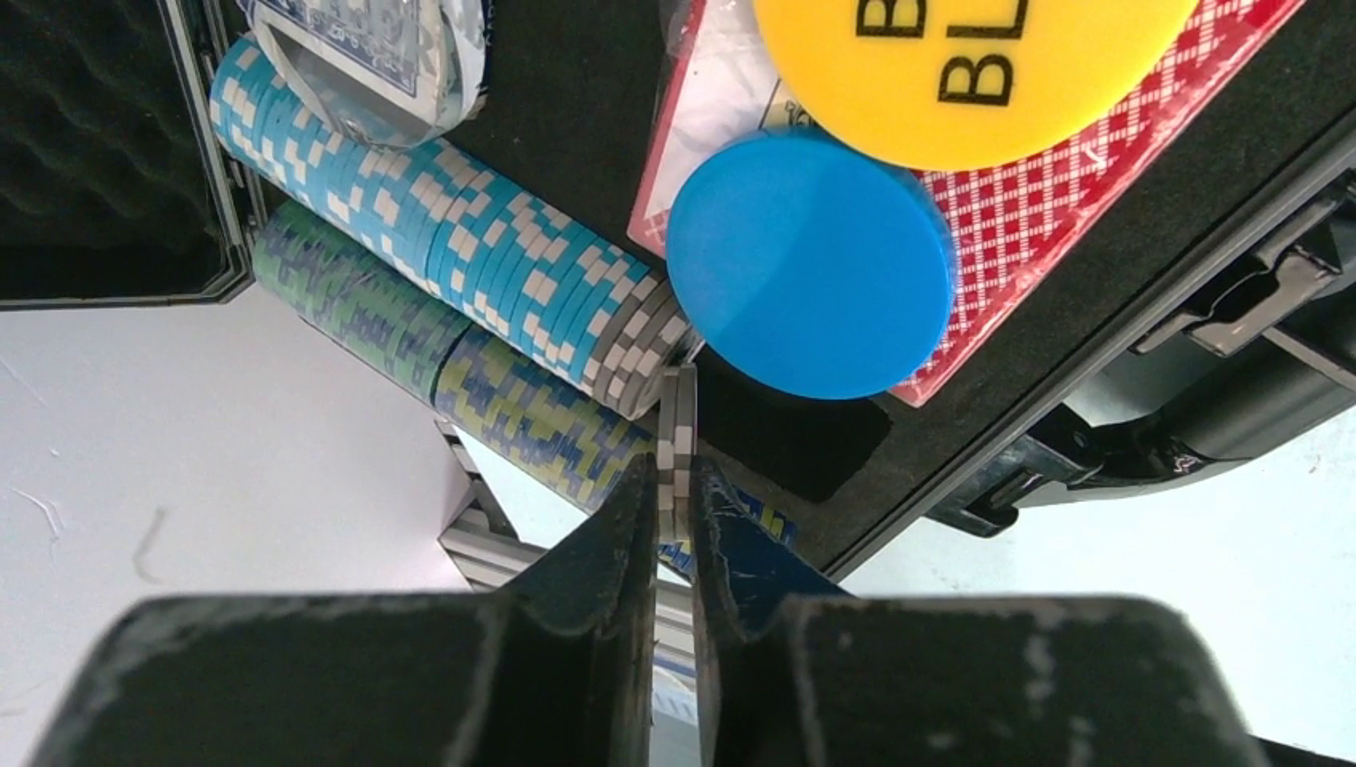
With the gripper opened to 7.2 cm, will the blue disc at (x=811, y=254) fit between the fingers?
Yes
What's the depth to the blue disc at (x=811, y=254)? Tell me briefly.
11.2 cm from the camera.
